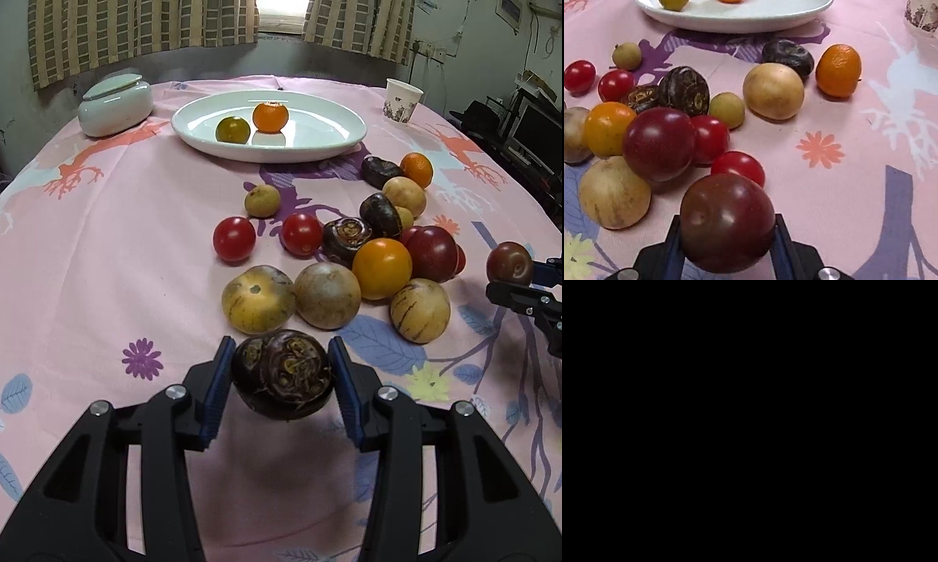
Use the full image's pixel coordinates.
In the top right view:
Q1. depth from camera for the smooth dark red-brown tomato located at column 728, row 222
A: 60 mm B: 95 mm
A1. B: 95 mm

Q2. From this photo, how wide is the smooth dark red-brown tomato located at column 728, row 222?
A: 36 mm B: 53 mm C: 78 mm D: 115 mm
A2. A: 36 mm

